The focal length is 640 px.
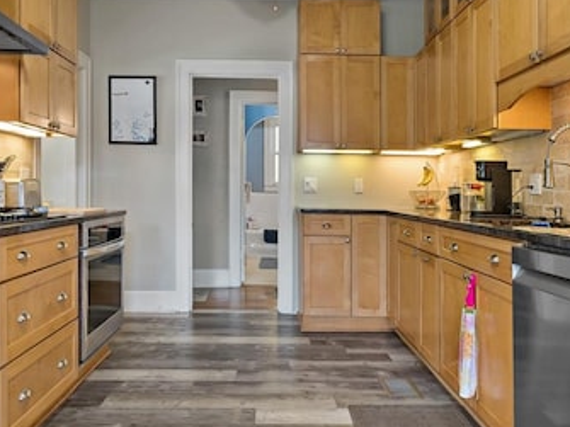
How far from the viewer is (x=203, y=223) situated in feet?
23.2

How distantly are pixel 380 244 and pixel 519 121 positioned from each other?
157cm

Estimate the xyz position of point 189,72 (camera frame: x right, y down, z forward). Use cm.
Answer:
(-82, -119, 542)

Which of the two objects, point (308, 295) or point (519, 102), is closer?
point (519, 102)

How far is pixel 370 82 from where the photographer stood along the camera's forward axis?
5170mm

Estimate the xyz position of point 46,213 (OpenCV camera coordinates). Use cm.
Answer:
(-120, 0, 313)

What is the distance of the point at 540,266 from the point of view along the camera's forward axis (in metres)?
1.95

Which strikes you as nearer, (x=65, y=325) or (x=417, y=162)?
(x=65, y=325)

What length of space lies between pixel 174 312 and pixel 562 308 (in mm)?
3966

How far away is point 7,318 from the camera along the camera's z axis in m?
2.17

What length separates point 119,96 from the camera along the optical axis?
17.6ft

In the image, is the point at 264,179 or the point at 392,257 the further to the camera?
the point at 264,179

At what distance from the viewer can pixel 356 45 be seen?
516 centimetres

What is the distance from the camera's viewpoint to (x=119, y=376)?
11.1ft

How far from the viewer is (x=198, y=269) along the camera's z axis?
7046 millimetres

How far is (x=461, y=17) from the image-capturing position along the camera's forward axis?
13.2 feet

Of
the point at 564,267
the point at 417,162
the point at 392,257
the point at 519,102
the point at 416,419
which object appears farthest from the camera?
the point at 417,162

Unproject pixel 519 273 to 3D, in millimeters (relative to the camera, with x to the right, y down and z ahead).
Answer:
(749, 194, 2095)

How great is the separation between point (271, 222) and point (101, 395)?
7.11m

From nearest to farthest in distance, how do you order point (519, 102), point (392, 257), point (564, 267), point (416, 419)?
1. point (564, 267)
2. point (416, 419)
3. point (519, 102)
4. point (392, 257)

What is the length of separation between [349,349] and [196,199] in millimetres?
3373

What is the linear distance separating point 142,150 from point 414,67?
233cm

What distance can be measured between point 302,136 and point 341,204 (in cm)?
72
